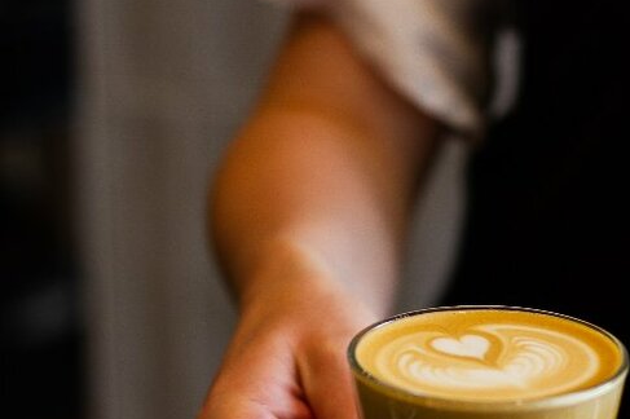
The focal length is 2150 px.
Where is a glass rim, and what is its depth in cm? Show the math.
Position in the image: (489, 402)
Opposite edges: (347, 356), (626, 369)
Apparent size = √((626 − 347)² + (369 − 356)²) = 279 px
Physical size ≈ 8.2 cm
Depth = focal length × physical size ÷ apparent size = 2150 × 8.2 ÷ 279 = 63.2 cm
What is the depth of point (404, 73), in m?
0.94
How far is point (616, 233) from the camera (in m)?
0.92
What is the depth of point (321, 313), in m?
0.75
